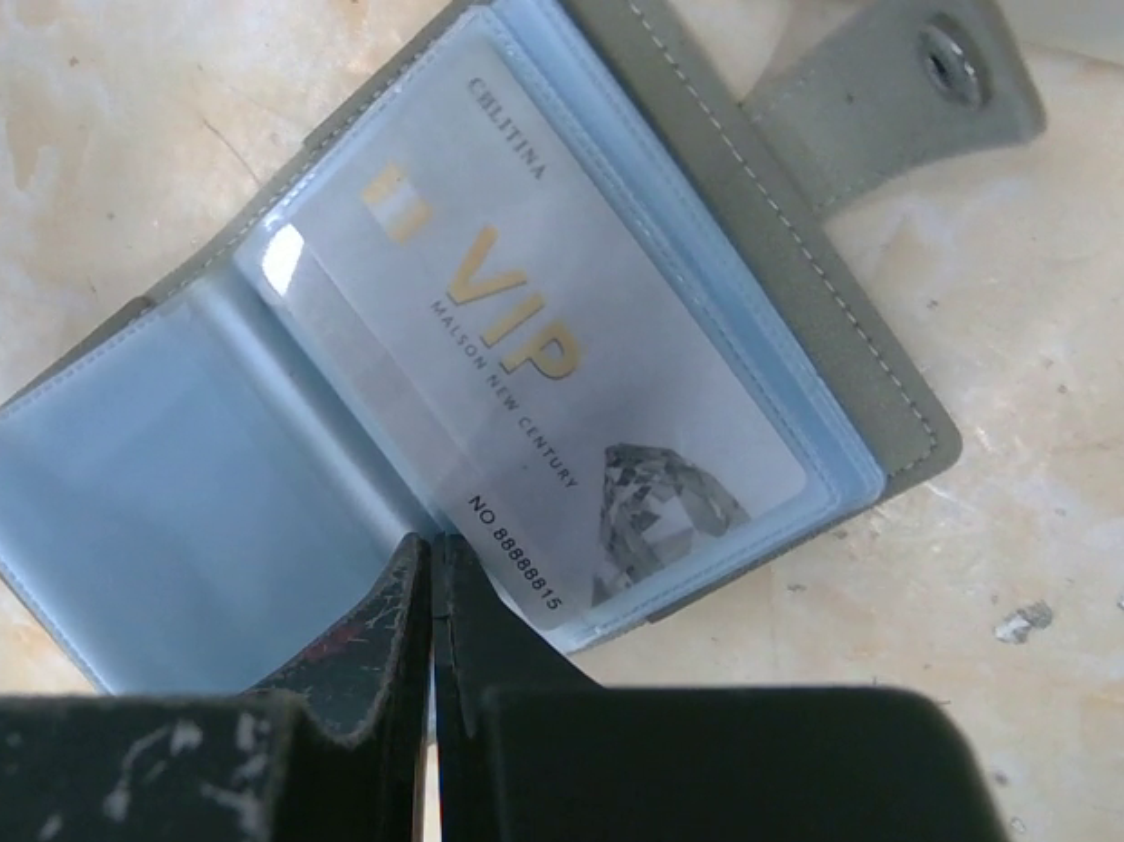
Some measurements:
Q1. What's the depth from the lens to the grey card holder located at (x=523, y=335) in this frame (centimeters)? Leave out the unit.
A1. 12.9

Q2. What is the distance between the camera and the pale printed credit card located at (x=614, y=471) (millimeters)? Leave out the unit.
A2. 130

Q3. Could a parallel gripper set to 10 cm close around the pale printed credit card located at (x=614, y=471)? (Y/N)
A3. Y

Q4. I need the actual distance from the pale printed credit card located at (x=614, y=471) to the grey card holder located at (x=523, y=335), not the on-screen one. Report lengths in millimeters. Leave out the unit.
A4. 27

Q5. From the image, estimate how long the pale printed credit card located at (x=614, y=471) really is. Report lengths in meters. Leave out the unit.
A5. 0.089

